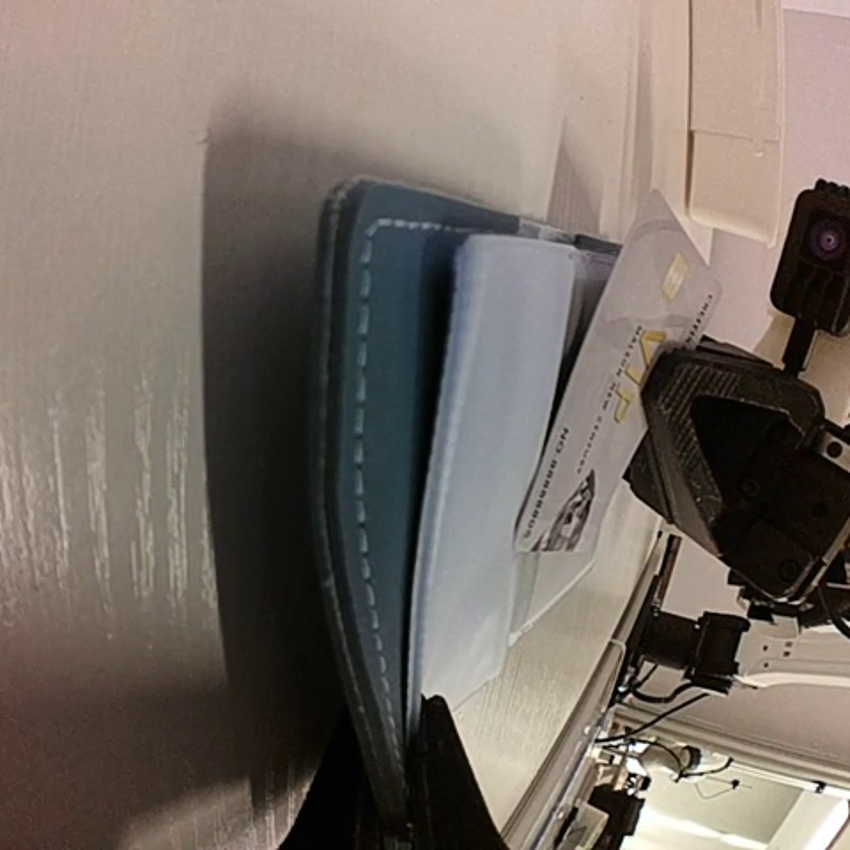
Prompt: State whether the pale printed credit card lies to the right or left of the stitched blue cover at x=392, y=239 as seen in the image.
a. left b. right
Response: b

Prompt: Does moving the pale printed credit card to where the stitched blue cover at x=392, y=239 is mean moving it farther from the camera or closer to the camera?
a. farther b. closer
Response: b

